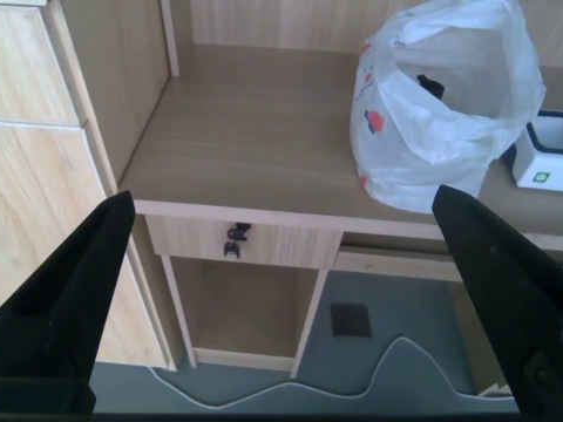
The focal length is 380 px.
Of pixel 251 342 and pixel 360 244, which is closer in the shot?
pixel 360 244

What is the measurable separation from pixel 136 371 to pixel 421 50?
985 mm

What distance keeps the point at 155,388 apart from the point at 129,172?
0.687m

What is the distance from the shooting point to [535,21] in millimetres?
793

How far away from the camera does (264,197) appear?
1.753 feet

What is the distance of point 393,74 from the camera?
16.88 inches

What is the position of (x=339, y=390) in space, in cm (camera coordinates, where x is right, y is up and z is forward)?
(15.3, -48.0, 103.2)

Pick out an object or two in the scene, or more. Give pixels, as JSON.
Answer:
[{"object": "bag", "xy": [446, 99]}]

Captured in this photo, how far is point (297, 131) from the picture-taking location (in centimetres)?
63.3

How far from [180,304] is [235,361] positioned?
1.061 feet

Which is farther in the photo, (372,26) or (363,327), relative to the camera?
(363,327)

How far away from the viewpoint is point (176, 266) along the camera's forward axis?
2.298ft

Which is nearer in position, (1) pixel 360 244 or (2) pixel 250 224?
(2) pixel 250 224

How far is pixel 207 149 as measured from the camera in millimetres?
587

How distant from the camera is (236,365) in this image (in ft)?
3.357

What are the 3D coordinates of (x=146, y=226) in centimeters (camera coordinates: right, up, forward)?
(-22.5, -2.7, 62.2)

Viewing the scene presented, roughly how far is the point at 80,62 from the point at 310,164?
0.332 metres

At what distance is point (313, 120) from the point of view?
2.146ft
